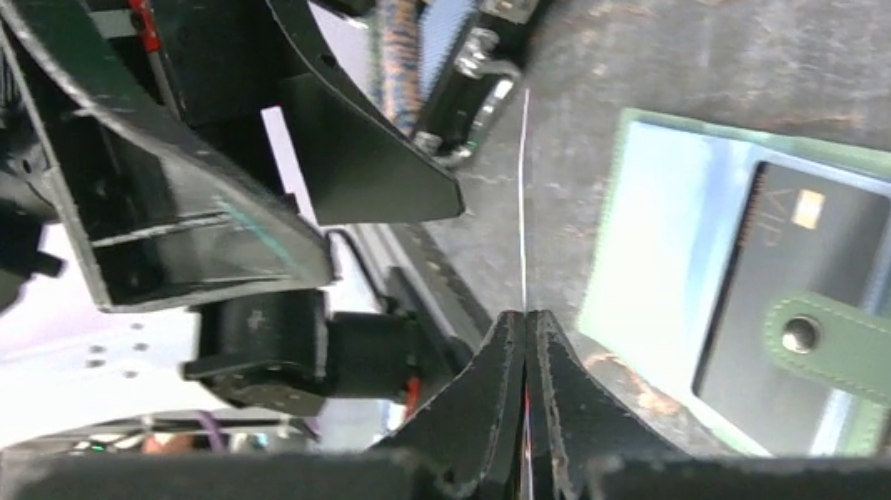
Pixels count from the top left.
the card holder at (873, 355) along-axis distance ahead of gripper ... 1.1 cm
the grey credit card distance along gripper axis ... 5.9 cm
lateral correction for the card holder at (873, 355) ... right
